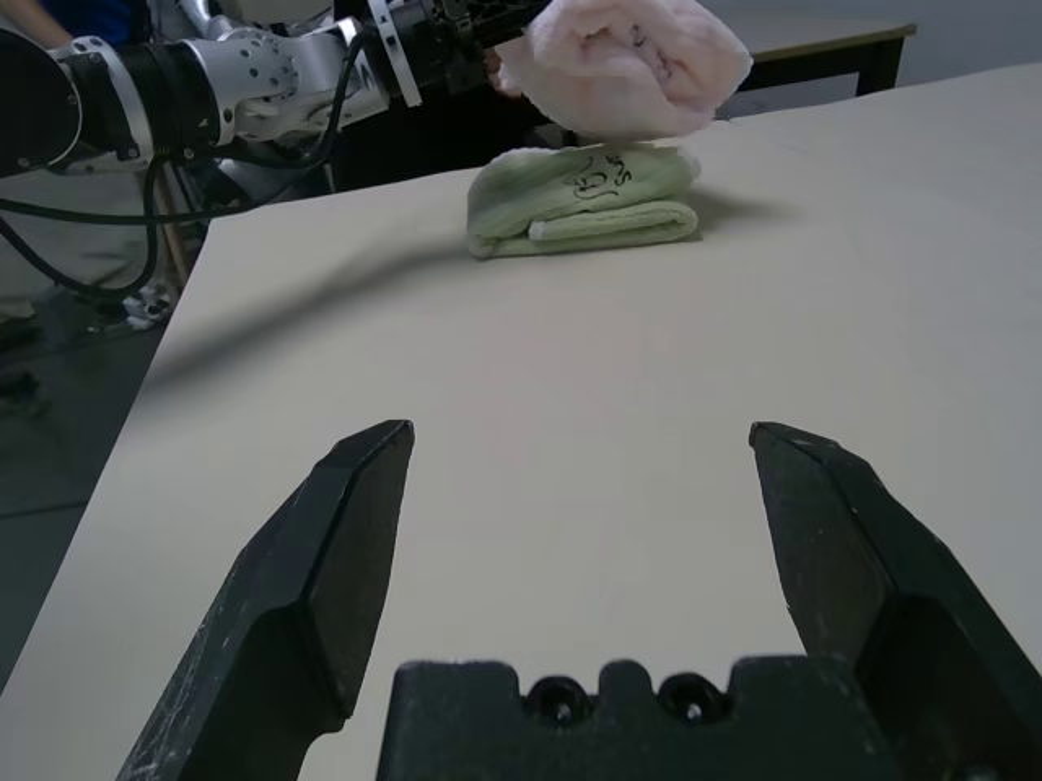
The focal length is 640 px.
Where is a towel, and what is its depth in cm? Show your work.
Location: (627, 64)
Edge pixels: (500, 69), (749, 69)
Size in pixels = 749 - 500 = 249 px
Real size ~ 17.0 cm
Depth = focal length * real size / size in pixels = 640 * 17.0 / 249 = 43.7 cm
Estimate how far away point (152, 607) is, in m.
0.231
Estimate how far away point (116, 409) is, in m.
1.609
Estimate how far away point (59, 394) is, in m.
1.694
